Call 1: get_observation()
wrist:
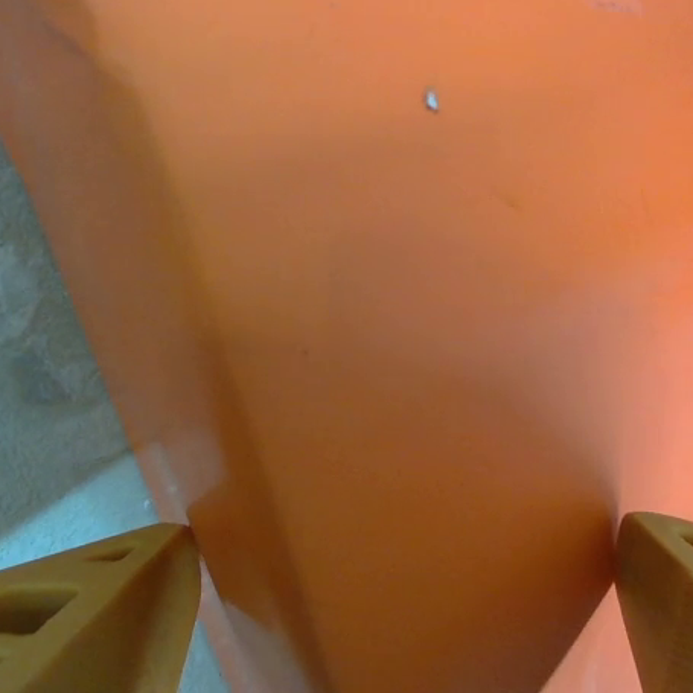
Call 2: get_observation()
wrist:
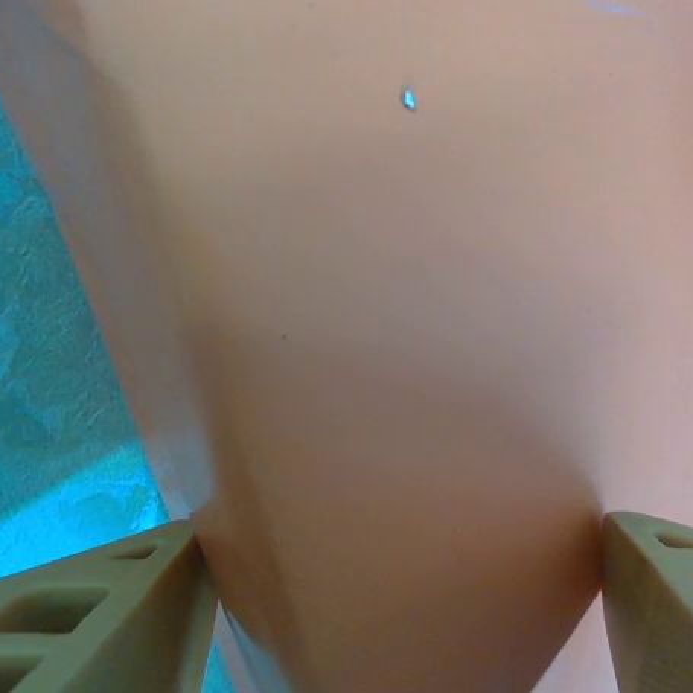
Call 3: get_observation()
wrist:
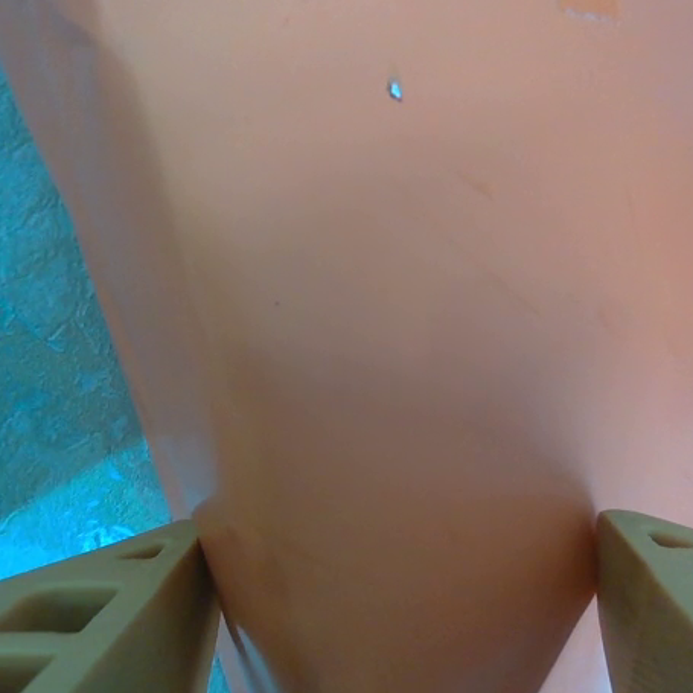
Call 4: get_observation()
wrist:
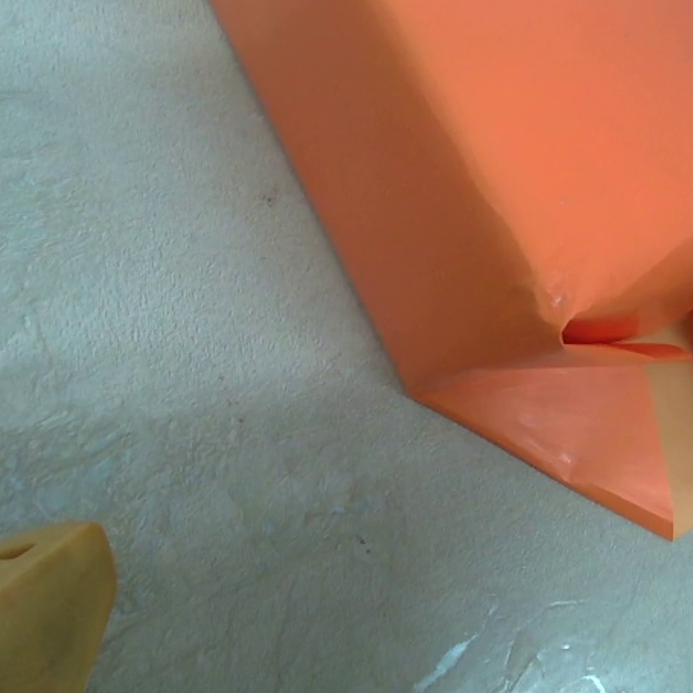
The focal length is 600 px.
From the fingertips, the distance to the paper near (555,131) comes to 70 millimeters.
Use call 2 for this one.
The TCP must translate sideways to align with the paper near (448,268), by 7 millimeters to the right.
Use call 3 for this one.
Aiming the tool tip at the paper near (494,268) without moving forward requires 14 millimeters to the right and 41 millimeters up.
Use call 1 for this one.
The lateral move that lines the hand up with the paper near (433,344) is 4 millimeters to the right.
